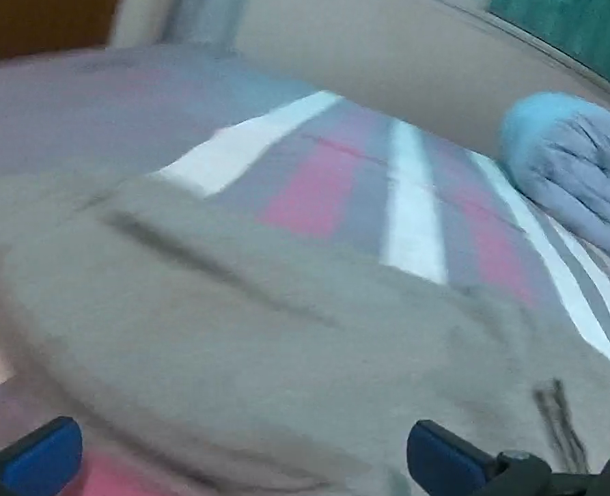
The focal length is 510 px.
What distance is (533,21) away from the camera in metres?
1.517

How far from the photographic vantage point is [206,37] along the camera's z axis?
1.432 m

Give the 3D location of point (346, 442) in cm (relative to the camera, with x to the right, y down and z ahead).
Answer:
(1.7, 7.3, 18.6)

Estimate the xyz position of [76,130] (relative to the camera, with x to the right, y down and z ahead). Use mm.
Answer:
(-193, -105, 405)

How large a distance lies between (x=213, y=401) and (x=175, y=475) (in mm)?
34

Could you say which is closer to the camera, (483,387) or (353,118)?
(483,387)

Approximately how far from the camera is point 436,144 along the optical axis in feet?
3.430

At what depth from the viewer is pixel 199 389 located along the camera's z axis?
182mm

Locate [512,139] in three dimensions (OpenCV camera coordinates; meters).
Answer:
(0.451, -0.241, 1.037)

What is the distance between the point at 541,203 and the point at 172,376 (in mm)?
843

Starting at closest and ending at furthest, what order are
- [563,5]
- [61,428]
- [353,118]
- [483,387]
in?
[61,428]
[483,387]
[353,118]
[563,5]

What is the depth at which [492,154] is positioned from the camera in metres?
1.620

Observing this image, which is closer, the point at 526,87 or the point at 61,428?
the point at 61,428

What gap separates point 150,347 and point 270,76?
38.04 inches

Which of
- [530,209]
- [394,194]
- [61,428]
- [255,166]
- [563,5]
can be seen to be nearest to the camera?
[61,428]

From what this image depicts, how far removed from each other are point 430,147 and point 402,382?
0.800m

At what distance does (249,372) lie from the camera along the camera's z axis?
200mm

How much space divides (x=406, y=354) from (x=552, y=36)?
170.6 centimetres

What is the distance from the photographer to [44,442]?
10.5 centimetres

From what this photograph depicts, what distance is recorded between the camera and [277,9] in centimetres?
152.2

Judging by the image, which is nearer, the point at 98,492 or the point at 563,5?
the point at 98,492

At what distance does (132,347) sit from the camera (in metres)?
0.186

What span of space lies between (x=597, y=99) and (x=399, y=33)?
2.409 ft
